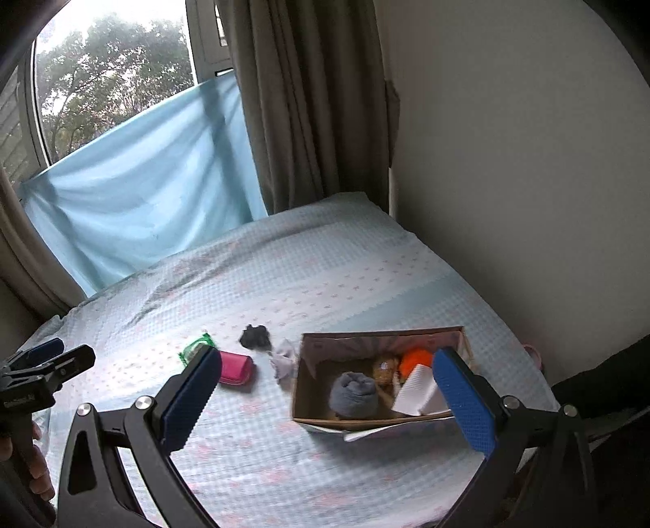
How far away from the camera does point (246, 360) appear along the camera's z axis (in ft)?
1.61

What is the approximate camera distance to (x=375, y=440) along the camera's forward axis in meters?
0.37

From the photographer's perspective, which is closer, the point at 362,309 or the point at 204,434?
the point at 204,434

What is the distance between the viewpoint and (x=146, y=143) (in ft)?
2.32

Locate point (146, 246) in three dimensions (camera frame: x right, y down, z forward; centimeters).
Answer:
(-83.6, -12.0, 94.2)

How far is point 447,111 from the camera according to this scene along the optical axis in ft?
1.85

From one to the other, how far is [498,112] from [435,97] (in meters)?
0.24

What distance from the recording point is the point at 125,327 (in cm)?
61.3

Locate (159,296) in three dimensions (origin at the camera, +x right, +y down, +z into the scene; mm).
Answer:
(-550, 79, 694)

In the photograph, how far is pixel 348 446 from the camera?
0.37 metres

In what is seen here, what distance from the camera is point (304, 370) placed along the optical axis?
0.42m

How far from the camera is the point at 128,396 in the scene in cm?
45.0

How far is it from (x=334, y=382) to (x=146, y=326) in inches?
23.95

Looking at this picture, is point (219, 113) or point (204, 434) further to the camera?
point (219, 113)

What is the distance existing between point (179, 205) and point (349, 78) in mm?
866

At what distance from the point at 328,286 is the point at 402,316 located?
8.14 inches

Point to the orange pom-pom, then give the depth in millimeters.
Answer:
(414, 360), 425 millimeters

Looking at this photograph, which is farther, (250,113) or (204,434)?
(250,113)
